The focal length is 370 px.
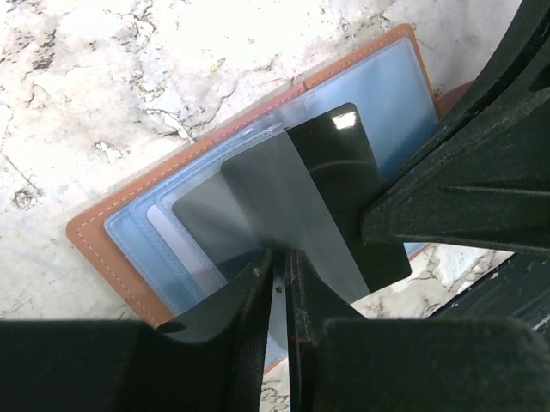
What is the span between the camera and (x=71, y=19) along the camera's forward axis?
0.12m

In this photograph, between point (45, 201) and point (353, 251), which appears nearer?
point (45, 201)

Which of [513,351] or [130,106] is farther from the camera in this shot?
[130,106]

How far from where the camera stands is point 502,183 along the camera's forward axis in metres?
0.13

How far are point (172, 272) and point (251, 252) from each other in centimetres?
3.1

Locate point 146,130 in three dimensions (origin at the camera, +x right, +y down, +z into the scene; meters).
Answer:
(-0.045, -0.027, 0.135)

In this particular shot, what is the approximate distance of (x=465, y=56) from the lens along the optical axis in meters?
0.18

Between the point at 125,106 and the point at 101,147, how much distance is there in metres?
0.02

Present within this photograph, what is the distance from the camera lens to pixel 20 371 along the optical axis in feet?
0.10

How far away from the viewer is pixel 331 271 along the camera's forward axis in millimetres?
163

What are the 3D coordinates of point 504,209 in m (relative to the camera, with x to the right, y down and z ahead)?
(0.087, 0.001, 0.135)

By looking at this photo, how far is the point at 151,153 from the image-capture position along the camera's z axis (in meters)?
0.14

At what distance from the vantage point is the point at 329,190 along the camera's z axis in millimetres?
151

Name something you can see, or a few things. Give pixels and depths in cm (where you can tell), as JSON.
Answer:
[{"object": "card holder", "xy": [385, 81], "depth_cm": 16.4}, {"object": "dark card", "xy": [342, 181], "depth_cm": 15.1}, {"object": "clear sleeve", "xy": [273, 197]}]

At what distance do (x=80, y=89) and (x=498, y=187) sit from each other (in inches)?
5.73

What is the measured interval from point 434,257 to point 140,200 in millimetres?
154

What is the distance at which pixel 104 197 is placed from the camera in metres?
0.13

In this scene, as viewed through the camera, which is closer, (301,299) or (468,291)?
(301,299)
